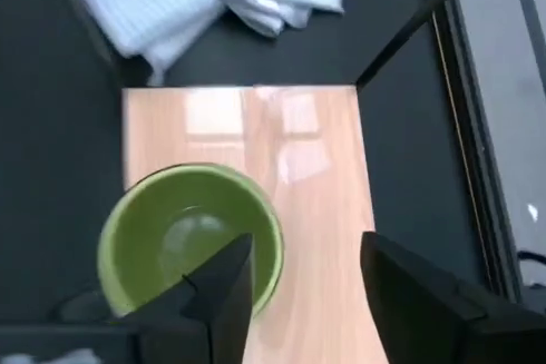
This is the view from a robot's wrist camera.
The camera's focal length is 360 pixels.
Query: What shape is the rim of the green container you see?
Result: Its rim is round.
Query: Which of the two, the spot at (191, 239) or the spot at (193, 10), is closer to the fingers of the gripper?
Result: The spot at (191, 239).
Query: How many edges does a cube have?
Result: A cube has twelve edges.
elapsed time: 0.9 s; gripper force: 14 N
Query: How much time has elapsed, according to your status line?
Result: 0.9 s
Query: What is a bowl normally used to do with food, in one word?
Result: Hold
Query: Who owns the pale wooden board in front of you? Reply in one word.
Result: Unknown
